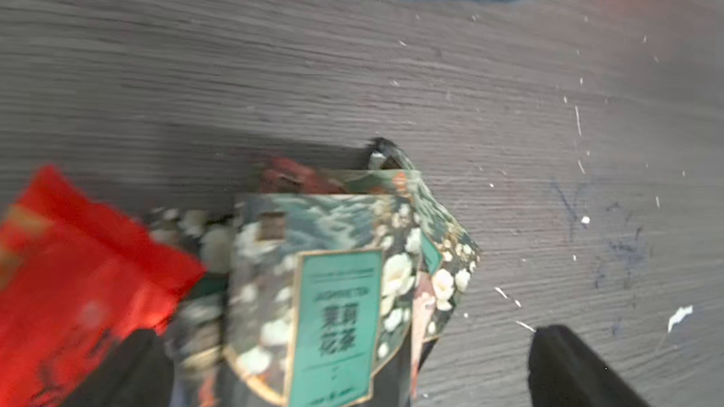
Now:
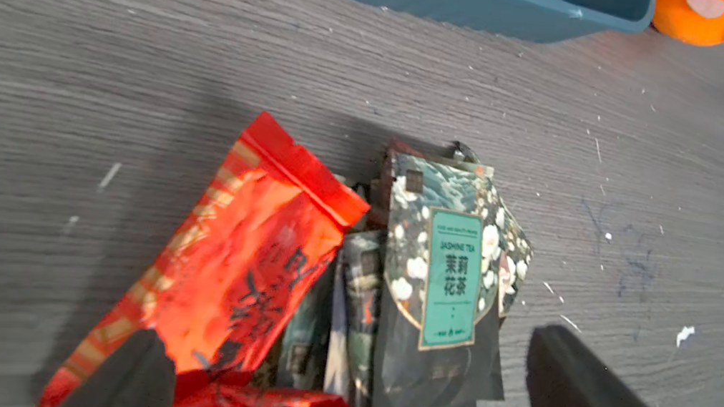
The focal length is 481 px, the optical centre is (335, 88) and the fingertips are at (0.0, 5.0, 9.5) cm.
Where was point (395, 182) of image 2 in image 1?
[241, 233]
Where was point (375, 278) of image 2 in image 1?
[217, 353]
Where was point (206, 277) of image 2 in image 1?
out of view
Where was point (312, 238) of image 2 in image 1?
[132, 310]
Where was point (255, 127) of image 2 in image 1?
[35, 188]
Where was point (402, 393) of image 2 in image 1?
out of view
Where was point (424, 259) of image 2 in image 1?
[288, 319]
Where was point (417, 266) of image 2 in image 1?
[277, 330]
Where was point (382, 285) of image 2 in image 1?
[224, 362]
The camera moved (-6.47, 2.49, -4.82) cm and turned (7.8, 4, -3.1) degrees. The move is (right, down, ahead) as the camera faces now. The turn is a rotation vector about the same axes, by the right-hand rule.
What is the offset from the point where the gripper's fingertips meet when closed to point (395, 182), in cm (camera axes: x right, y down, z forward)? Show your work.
Match in image 1: (241, 233)
Lens distortion: small
With the camera's turn undone = (241, 233) rotated by (-7.8, -4, 3.1) degrees = (189, 305)
Disparity in x = 189 - 395 = -206 px
Pixels from centre = 189 - 335 = -146 px
Depth = (focal length × move right - pixels from centre × move ahead) / disparity = (481 × (-6.47) - (-146) × (-4.82)) / (-206) = (-3112.07 - 703.72) / (-206) = -3815.79 / (-206) = 18.5 cm
Right of the camera ≈ 2.3 cm
Down from the camera ≈ 3.4 cm
Offset = (right, down, depth) - fingertips = (2.3, 3.4, 18.5) - (0.0, 5.0, 9.5) = (2.3, -1.6, 9.0) cm
Would the fingertips close on that exact spot? no
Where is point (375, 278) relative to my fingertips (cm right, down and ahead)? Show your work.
Match in image 1: (217, 353)
Lens distortion: small
With the camera's turn undone = (217, 353) rotated by (-7.8, -4, 3.1) degrees = (150, 444)
Disparity in x = 150 - 375 = -225 px
Pixels from centre = 150 - 335 = -185 px
Depth = (focal length × move right - pixels from centre × move ahead) / disparity = (481 × (-6.47) - (-185) × (-4.82)) / (-225) = (-3112.07 - 891.7) / (-225) = -4003.77 / (-225) = 17.8 cm
Right of the camera ≈ 1.5 cm
Down from the camera ≈ 6.6 cm
Offset = (right, down, depth) - fingertips = (1.5, 6.6, 17.8) - (0.0, 5.0, 9.5) = (1.5, 1.6, 8.3) cm
Would the fingertips close on that exact spot? no
